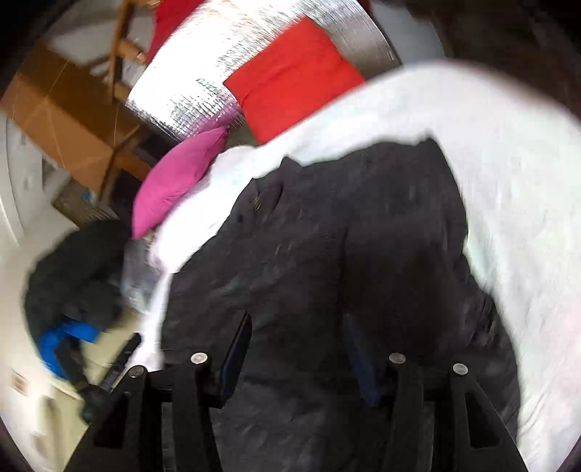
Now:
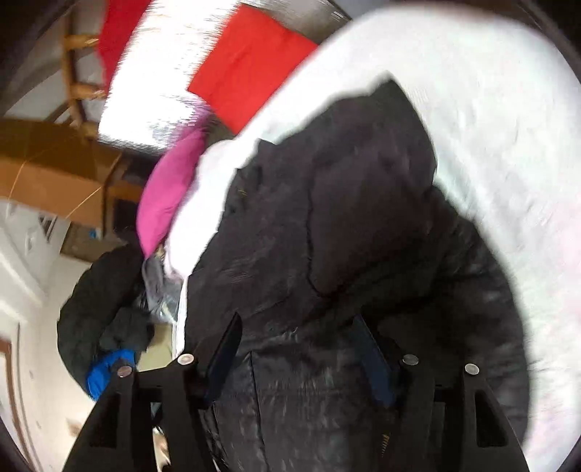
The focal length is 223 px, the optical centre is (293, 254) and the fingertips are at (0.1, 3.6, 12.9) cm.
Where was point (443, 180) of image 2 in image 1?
[470, 250]
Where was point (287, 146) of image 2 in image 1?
[315, 172]
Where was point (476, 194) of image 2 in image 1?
[497, 269]
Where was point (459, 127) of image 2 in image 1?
[495, 204]
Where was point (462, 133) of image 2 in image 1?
[497, 210]
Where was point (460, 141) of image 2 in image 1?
[493, 217]
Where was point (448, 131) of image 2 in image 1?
[483, 205]
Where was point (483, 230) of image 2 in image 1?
[498, 304]
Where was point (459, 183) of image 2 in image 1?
[484, 255]
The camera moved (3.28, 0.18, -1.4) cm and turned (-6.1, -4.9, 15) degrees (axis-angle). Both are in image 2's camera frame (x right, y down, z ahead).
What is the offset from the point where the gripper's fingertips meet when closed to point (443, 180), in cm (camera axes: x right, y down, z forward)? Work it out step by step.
Match in image 1: (470, 250)
Lens distortion: too large to triangulate
Depth by eye ~ 15.2 cm
Right of the camera ~ 12.8 cm
Down from the camera ~ -6.3 cm
Offset = (right, down, depth) - fingertips = (12.8, -6.3, 15.2) - (0.1, 3.6, 12.9) = (12.7, -9.9, 2.3) cm
Between the fingers? no
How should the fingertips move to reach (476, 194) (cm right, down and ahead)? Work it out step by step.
Match in image 1: (497, 269)
Lens distortion: too large to triangulate
Depth by eye ~ 12.6 cm
Right of the camera ~ 14.2 cm
Down from the camera ~ -4.7 cm
Offset = (right, down, depth) - fingertips = (14.2, -4.7, 12.6) - (0.1, 3.6, 12.9) = (14.1, -8.3, -0.3) cm
Between the fingers? no
